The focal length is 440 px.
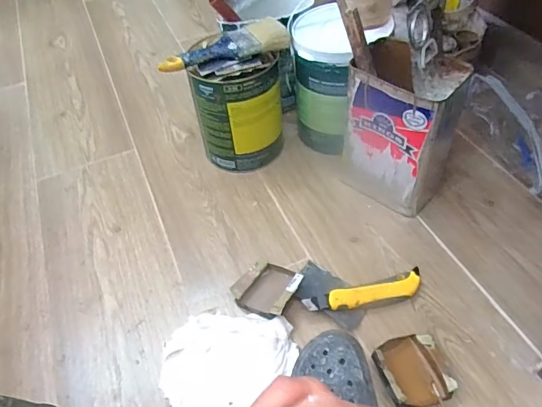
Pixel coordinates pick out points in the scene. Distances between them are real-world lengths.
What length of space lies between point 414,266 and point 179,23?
0.982m

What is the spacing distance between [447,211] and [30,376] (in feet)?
2.232

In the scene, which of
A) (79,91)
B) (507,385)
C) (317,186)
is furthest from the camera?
(79,91)

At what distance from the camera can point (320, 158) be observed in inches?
33.87

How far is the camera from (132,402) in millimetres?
583

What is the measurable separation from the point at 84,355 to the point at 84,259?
0.558 ft

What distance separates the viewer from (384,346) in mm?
583

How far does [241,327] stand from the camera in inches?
24.61

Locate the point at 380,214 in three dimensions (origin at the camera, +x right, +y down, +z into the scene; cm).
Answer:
(18.7, 1.8, 75.3)

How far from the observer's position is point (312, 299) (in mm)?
629

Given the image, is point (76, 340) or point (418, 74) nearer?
point (418, 74)

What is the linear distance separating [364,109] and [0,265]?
64.8 centimetres

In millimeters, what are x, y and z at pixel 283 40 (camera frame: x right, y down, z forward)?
(22, -273, 742)

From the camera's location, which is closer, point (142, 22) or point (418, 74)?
point (418, 74)

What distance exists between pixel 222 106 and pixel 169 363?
410 mm

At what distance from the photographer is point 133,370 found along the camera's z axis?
612mm

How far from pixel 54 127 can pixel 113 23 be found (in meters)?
0.471

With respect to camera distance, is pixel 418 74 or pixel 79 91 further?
pixel 79 91

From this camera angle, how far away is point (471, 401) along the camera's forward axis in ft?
1.806

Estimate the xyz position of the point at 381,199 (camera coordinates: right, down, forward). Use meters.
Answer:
(0.189, -0.007, 0.752)

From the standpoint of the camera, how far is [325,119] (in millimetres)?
801

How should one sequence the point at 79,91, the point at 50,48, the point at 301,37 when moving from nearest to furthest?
the point at 301,37, the point at 79,91, the point at 50,48

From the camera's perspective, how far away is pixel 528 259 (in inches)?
26.36
